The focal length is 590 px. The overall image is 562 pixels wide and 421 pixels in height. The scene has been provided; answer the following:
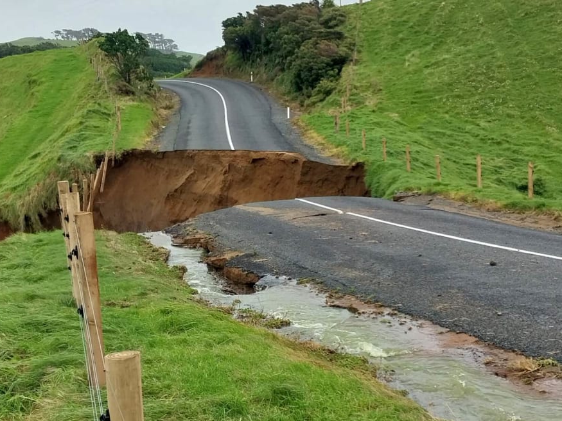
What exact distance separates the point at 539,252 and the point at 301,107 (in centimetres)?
2393

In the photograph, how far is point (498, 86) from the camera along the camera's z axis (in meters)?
30.3

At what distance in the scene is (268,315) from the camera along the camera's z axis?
27.1ft

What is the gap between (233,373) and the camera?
5.33 meters

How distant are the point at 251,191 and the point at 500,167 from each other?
30.7ft

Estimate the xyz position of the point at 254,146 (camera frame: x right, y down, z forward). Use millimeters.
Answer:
(-1021, -2473, 22982)

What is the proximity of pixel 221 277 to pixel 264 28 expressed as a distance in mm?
34210

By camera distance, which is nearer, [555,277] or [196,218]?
[555,277]

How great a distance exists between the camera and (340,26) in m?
41.3

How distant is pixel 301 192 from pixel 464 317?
44.9 ft

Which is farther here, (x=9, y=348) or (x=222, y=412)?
(x=9, y=348)

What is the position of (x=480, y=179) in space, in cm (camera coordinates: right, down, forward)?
(559, -88, 1684)

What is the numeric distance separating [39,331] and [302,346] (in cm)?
292

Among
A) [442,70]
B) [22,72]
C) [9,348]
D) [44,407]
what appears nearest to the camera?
[44,407]

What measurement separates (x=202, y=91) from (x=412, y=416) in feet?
120

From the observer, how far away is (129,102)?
103ft

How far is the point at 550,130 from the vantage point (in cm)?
2595

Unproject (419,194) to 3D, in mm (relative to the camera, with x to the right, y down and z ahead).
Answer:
(3882, -440, 16736)

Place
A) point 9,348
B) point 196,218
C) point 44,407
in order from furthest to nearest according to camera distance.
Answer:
point 196,218, point 9,348, point 44,407

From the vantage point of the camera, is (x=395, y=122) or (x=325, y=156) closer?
(x=325, y=156)

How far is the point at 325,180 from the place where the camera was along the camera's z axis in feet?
67.7

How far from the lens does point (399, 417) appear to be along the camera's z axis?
4895 millimetres

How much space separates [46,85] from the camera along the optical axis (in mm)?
39426
